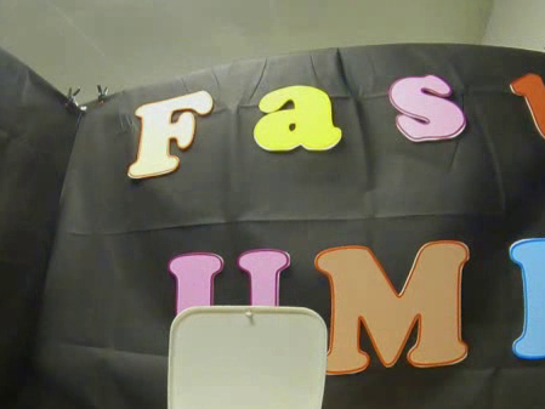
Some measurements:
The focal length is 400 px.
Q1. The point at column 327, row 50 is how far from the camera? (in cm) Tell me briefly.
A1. The depth is 109.2 cm.

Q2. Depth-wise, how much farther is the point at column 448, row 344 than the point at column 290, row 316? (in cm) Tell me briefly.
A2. Around 30.9 cm deeper.

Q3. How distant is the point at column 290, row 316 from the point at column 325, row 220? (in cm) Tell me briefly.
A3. Best guess: 46.3 cm.

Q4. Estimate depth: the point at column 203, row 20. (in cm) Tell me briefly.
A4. 174.5 cm.

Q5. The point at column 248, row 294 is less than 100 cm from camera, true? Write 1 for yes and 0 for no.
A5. 1

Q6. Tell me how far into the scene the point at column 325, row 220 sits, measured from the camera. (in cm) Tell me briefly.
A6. Approximately 84.9 cm.

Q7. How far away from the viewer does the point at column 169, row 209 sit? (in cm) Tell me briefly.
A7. Roughly 95.3 cm.

